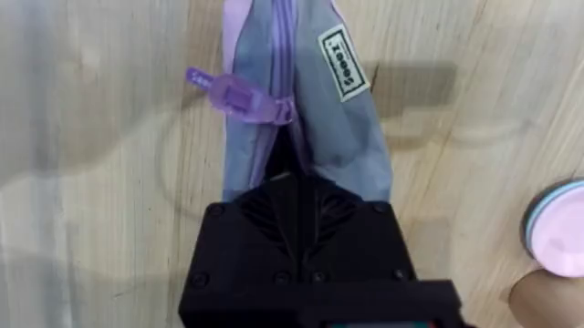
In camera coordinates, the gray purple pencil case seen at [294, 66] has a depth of 16cm.
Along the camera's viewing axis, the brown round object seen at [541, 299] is 27cm out.
